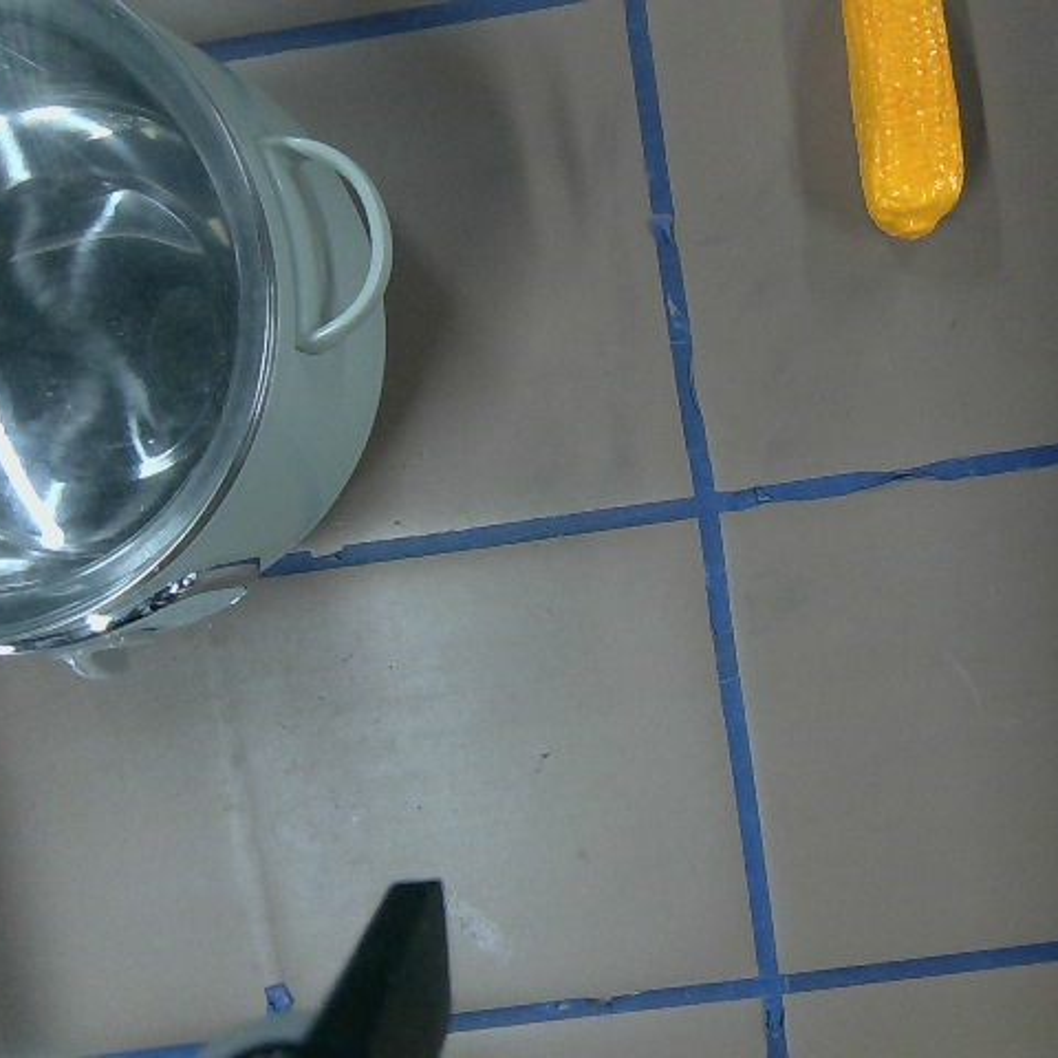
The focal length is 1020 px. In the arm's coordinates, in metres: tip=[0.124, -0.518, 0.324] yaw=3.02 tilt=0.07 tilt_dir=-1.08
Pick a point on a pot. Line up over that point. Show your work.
Pot: pixel (120, 331)
Going straight down, the gripper lands at: (732, 629)
Error right in the picture ≈ -0.232 m
Error up in the picture ≈ 0.130 m
Picture right, in the arm's axes = (cos(yaw), sin(yaw)) = (cos(3.02), sin(3.02)) = (-0.993, 0.121)
Picture up, in the arm's axes = (-sin(yaw), cos(yaw)) = (-0.121, -0.993)
Move = error right × picture right + error up × picture up = -0.232 × (-0.993, 0.121) + 0.130 × (-0.121, -0.993) = (0.215, -0.157) m
Target = tip + move = (0.124, -0.518) + (0.215, -0.157) = (0.339, -0.675) m
Distance to move = √(0.215² + (-0.157)²) = 0.266 m
Lined up before moving (within 0.02 m)? 0.266 ≥ 0.02, so no
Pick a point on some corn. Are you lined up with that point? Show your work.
Corn: pixel (902, 111)
Going straight down, the gripper lands at: (732, 629)
Error right in the picture ≈ 0.074 m
Error up in the picture ≈ 0.222 m
Picture right, in the arm's axes = (cos(yaw), sin(yaw)) = (cos(3.02), sin(3.02)) = (-0.993, 0.121)
Picture up, in the arm's axes = (-sin(yaw), cos(yaw)) = (-0.121, -0.993)
Move = error right × picture right + error up × picture up = 0.074 × (-0.993, 0.121) + 0.222 × (-0.121, -0.993) = (-0.100, -0.211) m
Target = tip + move = (0.124, -0.518) + (-0.100, -0.211) = (0.024, -0.729) m
Distance to move = √((-0.100)² + (-0.211)²) = 0.233 m
Lined up (within 0.02 m)? 0.233 ≥ 0.02, so no
